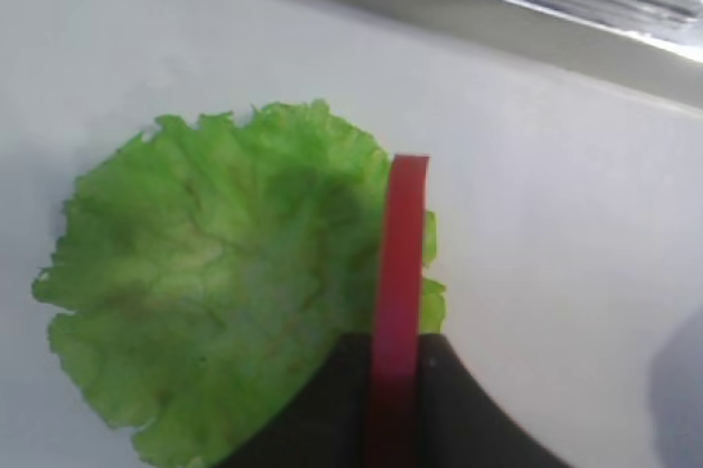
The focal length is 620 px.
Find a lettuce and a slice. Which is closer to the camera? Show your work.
Lettuce: pixel (213, 299), depth ≈ 19.9 cm
Slice: pixel (403, 260), depth ≈ 10.7 cm
Comparison: 10.7 < 19.9
Closer to the camera: slice
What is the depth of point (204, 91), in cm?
20.1
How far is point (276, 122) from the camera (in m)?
0.190
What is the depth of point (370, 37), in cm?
19.9
